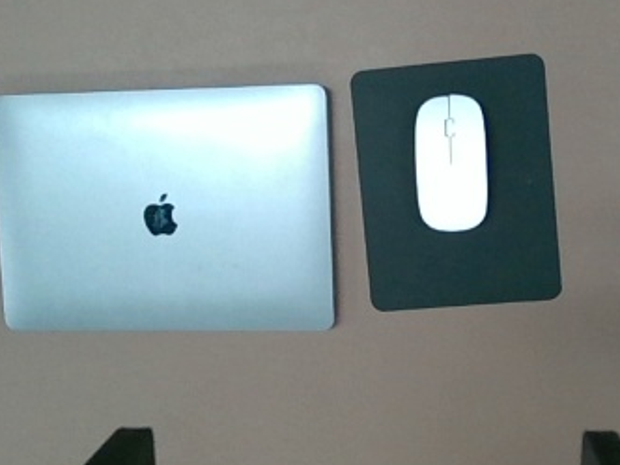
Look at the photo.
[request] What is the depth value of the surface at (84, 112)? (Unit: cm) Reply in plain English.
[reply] The surface at (84, 112) is at a depth of 66.2 cm.
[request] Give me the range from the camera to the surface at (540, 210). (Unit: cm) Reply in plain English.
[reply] Looking through the camera, the surface at (540, 210) is about 59.1 cm away.
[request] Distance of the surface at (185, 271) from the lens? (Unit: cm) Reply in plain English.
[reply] The surface at (185, 271) is at a depth of 66.0 cm.
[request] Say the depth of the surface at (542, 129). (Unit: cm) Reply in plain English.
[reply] The picture puts the surface at (542, 129) at a depth of 58.3 cm.
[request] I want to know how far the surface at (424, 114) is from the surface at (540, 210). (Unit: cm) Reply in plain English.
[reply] The real-world distance between the surface at (424, 114) and the surface at (540, 210) is approximately 12.7 cm.
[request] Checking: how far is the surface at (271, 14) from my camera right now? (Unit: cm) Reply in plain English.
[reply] The range from the camera to the surface at (271, 14) is 62.0 cm.
